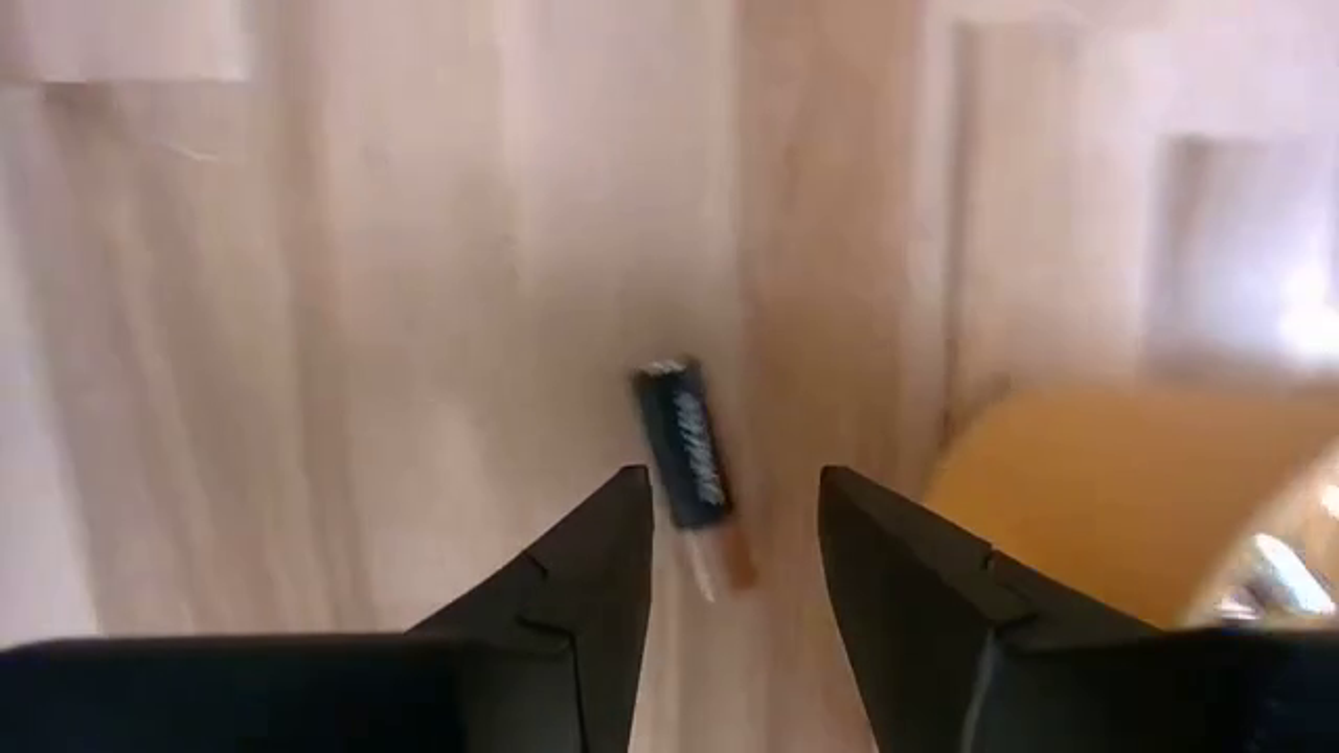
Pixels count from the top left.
[request] Can you estimate how wide the black-and-copper battery actually is?
[reply] 1.3cm
